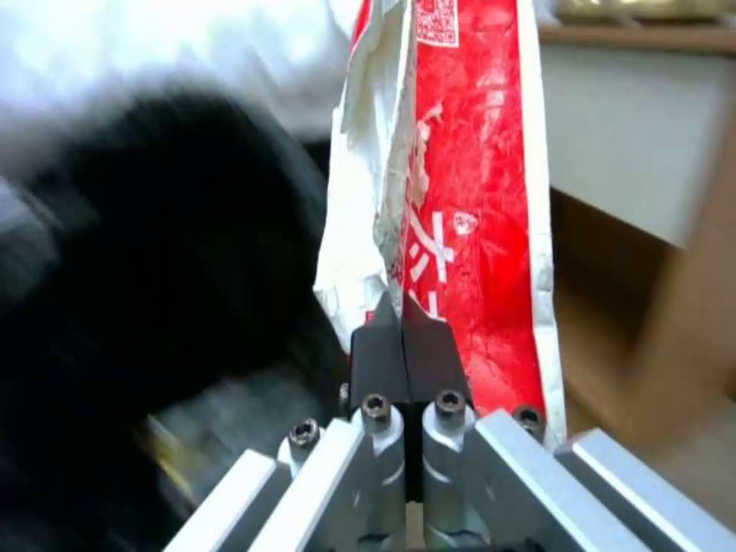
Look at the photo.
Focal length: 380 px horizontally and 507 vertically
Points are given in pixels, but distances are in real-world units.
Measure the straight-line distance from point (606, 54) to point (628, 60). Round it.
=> 1 inch.
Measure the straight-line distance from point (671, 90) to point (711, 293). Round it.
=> 7 inches.
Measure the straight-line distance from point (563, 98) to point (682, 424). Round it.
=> 14 inches.
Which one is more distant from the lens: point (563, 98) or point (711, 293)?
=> Point (563, 98).
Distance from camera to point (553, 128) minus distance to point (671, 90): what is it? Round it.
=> 6 inches.
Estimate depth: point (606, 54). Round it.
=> 18 inches.
